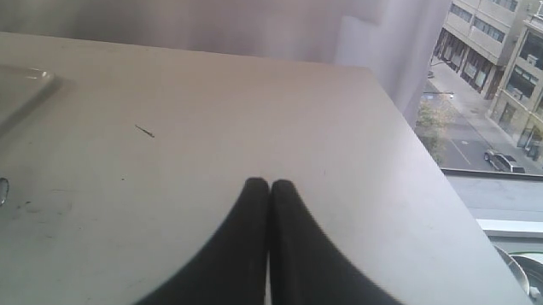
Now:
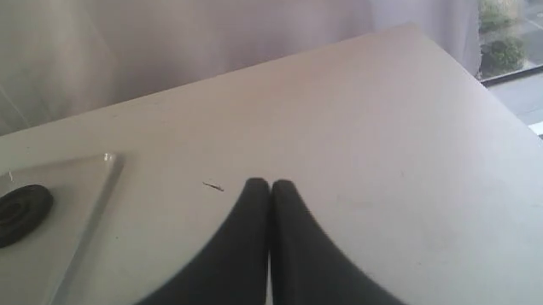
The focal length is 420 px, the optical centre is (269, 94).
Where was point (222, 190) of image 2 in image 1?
[153, 136]
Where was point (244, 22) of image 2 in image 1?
[223, 12]
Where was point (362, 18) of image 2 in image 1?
[327, 52]
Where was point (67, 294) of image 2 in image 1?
out of view
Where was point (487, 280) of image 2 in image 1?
[373, 269]
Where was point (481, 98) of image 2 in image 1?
[409, 139]
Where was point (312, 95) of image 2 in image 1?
[265, 92]
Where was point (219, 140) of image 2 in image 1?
[164, 98]
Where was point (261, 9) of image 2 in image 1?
[243, 7]
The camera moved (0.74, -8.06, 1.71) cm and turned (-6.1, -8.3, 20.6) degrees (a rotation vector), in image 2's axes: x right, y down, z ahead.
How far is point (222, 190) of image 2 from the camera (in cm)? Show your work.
In image 1: (153, 136)
Lens distortion: small
Without the rotation = (153, 136) rotated by (6.1, 8.3, -20.6) degrees = (229, 118)
Parallax in y = 118 - 190 = -72 px
Pixels from centre = 118 - 94 = 24 px
Depth = (focal length × move down - pixels from centre × move ahead) / parallax = (420 × (-8.06) - 24 × 1.71) / (-72) = (-3385.2 - 41.04) / (-72) = -3426.24 / (-72) = 47.6 cm
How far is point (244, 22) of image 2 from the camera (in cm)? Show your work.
In image 1: (223, 12)
Lens distortion: small
Without the rotation = (223, 12) rotated by (6.1, 8.3, -20.6) degrees = (248, -22)
Parallax in y = -22 - 22 = -44 px
Pixels from centre = -22 - 94 = -116 px
Depth = (focal length × move down - pixels from centre × move ahead) / parallax = (420 × (-8.06) - (-116) × 1.71) / (-44) = (-3385.2 - (-198.36)) / (-44) = -3186.84 / (-44) = 72.4 cm
